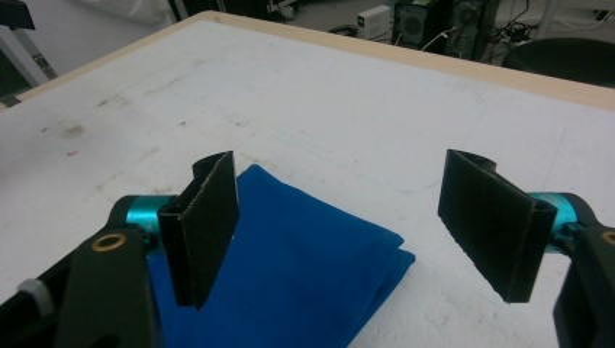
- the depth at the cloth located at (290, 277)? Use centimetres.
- About 22.5 centimetres from the camera.
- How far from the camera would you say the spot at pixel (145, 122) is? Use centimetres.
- Depth: 40.8 centimetres.
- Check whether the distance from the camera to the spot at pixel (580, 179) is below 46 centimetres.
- Yes.
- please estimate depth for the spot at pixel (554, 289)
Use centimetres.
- Looks like 19.9 centimetres.
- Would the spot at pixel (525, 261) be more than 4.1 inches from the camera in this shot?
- No.
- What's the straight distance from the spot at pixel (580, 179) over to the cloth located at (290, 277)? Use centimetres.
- 24.6 centimetres or so.
